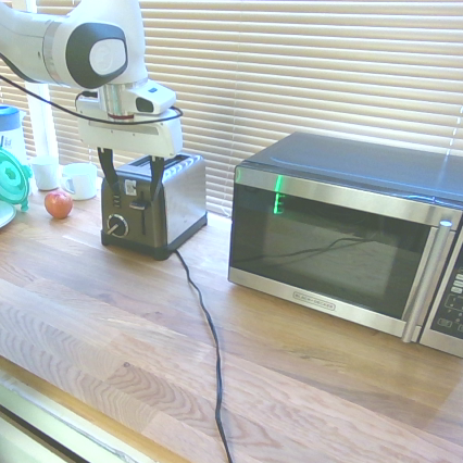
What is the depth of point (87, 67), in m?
0.579
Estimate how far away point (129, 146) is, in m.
0.754
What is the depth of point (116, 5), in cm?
60.3
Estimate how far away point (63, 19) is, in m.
0.572
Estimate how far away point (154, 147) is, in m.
0.733
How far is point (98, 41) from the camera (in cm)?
57.4
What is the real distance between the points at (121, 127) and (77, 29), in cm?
19.6
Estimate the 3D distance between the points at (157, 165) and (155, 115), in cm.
9.8
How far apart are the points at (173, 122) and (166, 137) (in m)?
0.027
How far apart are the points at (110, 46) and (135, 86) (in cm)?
9.0
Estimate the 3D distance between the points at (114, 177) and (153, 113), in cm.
17.5
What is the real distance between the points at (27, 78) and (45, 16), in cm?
10.1
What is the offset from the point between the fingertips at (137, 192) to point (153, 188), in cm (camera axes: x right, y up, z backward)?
3.5, 0.2, 3.7
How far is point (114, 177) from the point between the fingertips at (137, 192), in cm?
5.2
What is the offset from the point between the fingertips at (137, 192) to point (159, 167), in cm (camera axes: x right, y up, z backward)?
4.7, 3.4, 6.8
